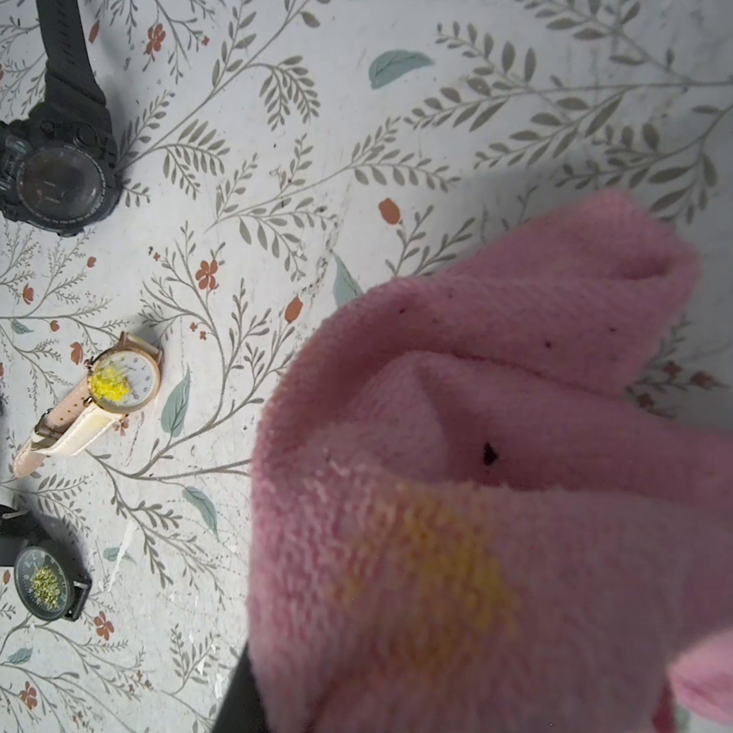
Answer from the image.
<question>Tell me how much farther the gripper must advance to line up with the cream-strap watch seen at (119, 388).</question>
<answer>About 115 mm.</answer>
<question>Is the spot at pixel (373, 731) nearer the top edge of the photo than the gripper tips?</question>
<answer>No.</answer>
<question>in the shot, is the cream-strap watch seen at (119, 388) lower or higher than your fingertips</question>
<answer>Higher.</answer>
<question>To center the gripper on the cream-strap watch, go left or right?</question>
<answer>Left.</answer>
